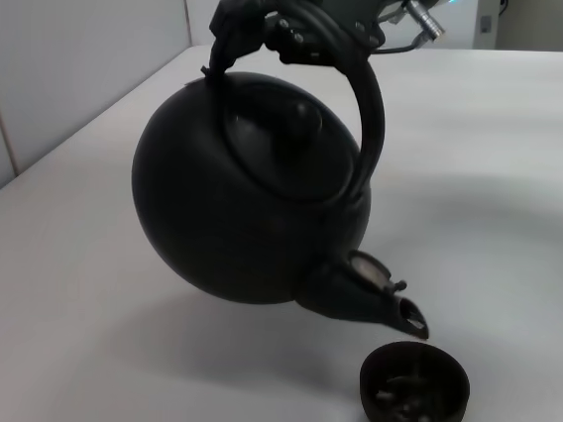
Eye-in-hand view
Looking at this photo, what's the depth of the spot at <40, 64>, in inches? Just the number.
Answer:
23.0
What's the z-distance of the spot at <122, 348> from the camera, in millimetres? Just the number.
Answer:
366
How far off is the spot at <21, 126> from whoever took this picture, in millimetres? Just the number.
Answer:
571
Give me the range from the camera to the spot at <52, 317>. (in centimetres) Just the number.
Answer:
39.4
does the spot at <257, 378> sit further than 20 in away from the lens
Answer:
no
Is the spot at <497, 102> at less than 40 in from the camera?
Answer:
yes
